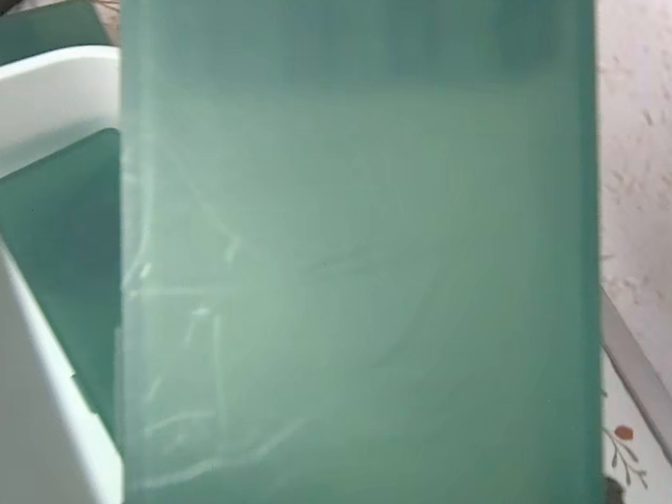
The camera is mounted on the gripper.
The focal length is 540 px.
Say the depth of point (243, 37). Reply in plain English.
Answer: 0.077 m.
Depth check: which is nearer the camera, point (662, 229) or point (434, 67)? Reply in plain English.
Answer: It's point (434, 67).
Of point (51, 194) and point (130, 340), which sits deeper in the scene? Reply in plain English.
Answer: It would be point (51, 194).
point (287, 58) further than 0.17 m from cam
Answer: no
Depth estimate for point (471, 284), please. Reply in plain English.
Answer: Estimated at 0.076 m.
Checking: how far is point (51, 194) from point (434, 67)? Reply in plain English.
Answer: Roughly 0.229 m in a straight line.
